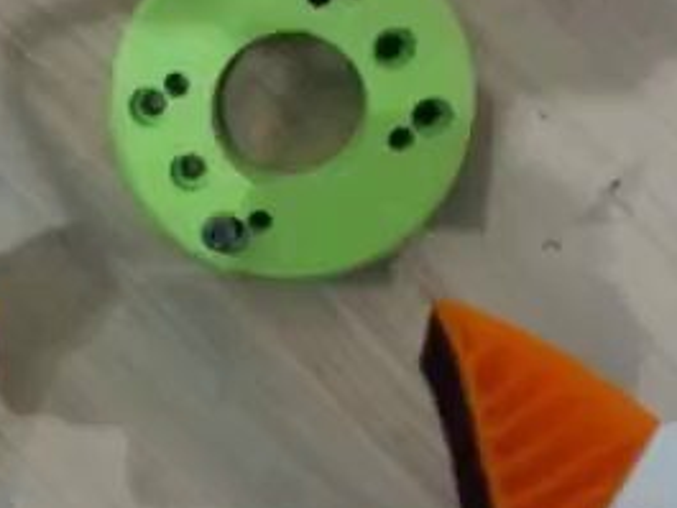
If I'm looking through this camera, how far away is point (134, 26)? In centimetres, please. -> Roughly 22.7 centimetres from the viewpoint.
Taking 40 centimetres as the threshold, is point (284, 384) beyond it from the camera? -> no
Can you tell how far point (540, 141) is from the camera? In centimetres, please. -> About 25.9 centimetres from the camera.
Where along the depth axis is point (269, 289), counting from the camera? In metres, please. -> The depth is 0.264 metres.
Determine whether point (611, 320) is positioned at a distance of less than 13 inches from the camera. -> yes
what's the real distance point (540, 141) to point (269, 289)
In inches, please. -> It comes to 3.2 inches.
